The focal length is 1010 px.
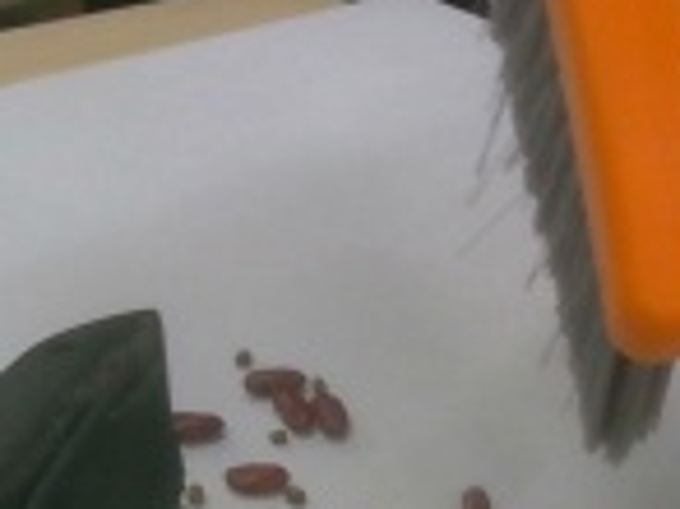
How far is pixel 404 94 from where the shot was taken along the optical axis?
484mm

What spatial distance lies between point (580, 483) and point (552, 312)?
0.269ft

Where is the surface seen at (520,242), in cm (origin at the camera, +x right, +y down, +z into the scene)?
(6.8, -0.4, 37.1)

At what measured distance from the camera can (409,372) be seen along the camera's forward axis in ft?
0.976

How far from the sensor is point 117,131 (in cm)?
41.9

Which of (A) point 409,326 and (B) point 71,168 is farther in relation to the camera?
(B) point 71,168

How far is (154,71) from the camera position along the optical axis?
47.6 centimetres

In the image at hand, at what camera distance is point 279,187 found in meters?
0.392

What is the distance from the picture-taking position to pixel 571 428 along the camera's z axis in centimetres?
28.2

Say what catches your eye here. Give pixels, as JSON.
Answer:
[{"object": "brush", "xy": [612, 94]}]

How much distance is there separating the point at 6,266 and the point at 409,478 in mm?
151

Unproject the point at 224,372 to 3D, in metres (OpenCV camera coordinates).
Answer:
(-0.032, 0.034, 0.291)

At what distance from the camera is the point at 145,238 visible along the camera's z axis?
1.148 ft

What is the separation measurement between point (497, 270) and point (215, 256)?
97 mm

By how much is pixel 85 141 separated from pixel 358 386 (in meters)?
0.177

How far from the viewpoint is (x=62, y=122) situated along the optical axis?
419 millimetres

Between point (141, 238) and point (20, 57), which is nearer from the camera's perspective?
point (141, 238)

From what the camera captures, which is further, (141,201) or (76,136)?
(76,136)
